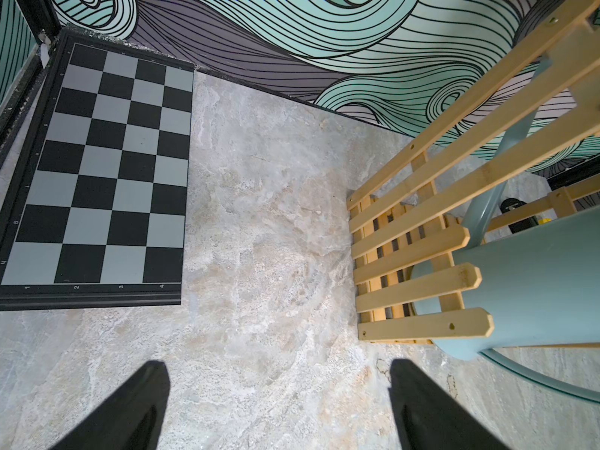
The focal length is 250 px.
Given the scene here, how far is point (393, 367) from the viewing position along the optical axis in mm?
97

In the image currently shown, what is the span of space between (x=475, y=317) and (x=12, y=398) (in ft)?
1.306

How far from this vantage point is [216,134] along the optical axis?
1.233ft

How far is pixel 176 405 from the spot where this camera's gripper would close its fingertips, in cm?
22.0

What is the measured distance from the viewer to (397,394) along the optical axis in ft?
0.303

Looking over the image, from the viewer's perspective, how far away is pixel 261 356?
0.289 meters

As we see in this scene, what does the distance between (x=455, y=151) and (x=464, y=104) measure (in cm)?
4.4

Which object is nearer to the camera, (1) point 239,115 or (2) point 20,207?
(2) point 20,207

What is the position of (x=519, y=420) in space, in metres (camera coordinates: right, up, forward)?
(0.332, -0.279, 0.412)

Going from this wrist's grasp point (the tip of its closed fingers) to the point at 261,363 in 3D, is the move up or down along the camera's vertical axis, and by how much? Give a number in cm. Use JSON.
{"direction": "down", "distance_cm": 9.8}

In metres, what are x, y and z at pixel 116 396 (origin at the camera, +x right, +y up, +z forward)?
(-0.055, -0.048, 0.070)

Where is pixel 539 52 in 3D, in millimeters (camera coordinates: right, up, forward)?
(183, 124, 214)

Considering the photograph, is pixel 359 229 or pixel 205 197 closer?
pixel 205 197

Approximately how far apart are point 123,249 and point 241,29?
1.186 ft

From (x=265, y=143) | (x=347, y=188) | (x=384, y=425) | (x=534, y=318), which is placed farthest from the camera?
(x=347, y=188)

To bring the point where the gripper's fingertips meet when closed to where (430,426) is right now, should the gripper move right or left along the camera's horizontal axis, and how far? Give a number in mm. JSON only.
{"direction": "right", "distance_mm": 45}

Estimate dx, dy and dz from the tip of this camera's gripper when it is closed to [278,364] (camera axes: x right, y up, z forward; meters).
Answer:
(-0.019, -0.102, 0.199)

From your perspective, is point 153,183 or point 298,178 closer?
point 153,183

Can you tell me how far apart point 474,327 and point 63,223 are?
1.244ft

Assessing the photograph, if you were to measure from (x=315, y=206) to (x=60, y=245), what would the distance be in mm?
312

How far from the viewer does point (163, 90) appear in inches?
12.72

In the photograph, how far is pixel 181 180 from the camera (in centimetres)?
28.8

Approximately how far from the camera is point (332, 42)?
43.1cm

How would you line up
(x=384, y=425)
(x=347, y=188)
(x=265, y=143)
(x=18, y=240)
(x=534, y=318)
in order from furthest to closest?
(x=347, y=188)
(x=265, y=143)
(x=384, y=425)
(x=534, y=318)
(x=18, y=240)

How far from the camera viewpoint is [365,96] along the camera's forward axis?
52.0 centimetres

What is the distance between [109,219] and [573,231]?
44.7 centimetres

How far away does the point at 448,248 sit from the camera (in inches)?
9.97
